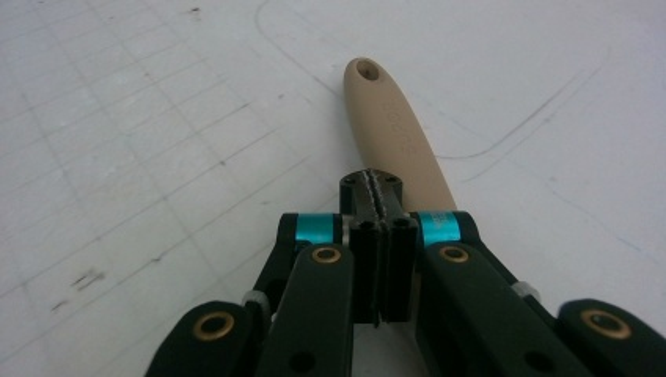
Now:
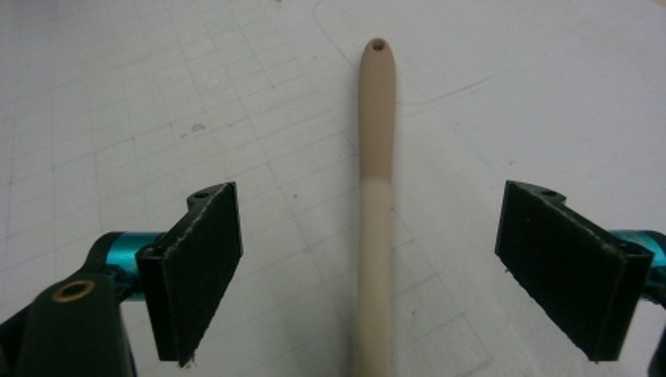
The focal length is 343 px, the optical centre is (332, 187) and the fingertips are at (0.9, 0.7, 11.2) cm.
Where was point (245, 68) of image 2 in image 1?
[163, 134]
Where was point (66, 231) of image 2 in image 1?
out of view
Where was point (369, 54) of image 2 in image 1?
[361, 85]
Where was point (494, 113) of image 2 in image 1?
[593, 152]
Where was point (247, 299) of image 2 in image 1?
out of view
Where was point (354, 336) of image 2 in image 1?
out of view
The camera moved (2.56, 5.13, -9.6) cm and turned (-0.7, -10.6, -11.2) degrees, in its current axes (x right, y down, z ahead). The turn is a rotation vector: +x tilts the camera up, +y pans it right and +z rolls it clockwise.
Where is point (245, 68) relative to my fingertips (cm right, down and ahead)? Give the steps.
Same point in image 1: (163, 134)
Lens distortion: small
Without the rotation = (163, 134) rotated by (0.7, 10.6, 11.2) degrees = (248, 109)
Shift in y = 109 - 68 = 41 px
Pixels from centre = 109 - 187 = -78 px
Depth = (focal length * move down - pixels from centre * move ahead) / shift = (343 * 5.13 - (-78) * (-9.6)) / 41 = (1759.59 - 748.8) / 41 = 1010.79 / 41 = 24.7 cm
Right of the camera = (x - centre x) * depth / focal length = (245 - 332) * 24.7 / 343 = -6.3 cm
Down from the camera = (y - centre y) * depth / focal length = (68 - 187) * 24.7 / 343 = -8.6 cm
Offset = (right, down, depth) - fingertips = (-6.3, -8.6, 24.7) - (0.9, 0.7, 11.2) = (-7.2, -9.3, 13.5) cm
If I closed now, would that point be between the fingertips? no
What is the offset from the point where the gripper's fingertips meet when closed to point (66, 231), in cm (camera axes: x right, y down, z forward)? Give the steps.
Same point in image 1: out of view, so can't triangulate
Depth: about 18.0 cm
Right of the camera = (x - centre x) * depth / focal length = (66 - 332) * 18.0 / 343 = -14.0 cm
Down from the camera = (y - centre y) * depth / focal length = (231 - 187) * 18.0 / 343 = 2.3 cm
Offset = (right, down, depth) - fingertips = (-14.0, 2.3, 18.0) - (0.9, 0.7, 11.2) = (-14.9, 1.6, 6.8) cm
If I closed now, would that point be between the fingertips? no
